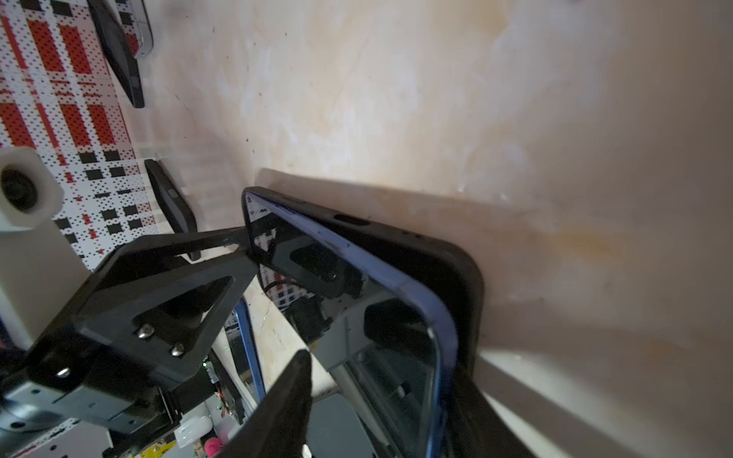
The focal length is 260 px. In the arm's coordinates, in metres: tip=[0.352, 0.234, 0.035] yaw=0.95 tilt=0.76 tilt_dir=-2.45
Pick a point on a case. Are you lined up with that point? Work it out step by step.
Case: pixel (436, 254)
Going straight down, the gripper lands at: (370, 367)
Error right in the image ~ 0.017 m
Error up in the image ~ 0.044 m
Image right, in the arm's axes = (cos(yaw), sin(yaw)) = (cos(0.95), sin(0.95)) = (0.582, 0.813)
Image up, in the arm's axes = (-sin(yaw), cos(yaw)) = (-0.813, 0.582)
Move = error right * image right + error up * image up = 0.017 * (0.582, 0.813) + 0.044 * (-0.813, 0.582) = (-0.026, 0.039) m
Target = tip + move = (0.352, 0.234) + (-0.026, 0.039) = (0.326, 0.273) m
Length of the move = sqrt((-0.026)**2 + 0.039**2) = 0.047 m
Lined up (within 0.02 m)? 0.047 >= 0.02, so no
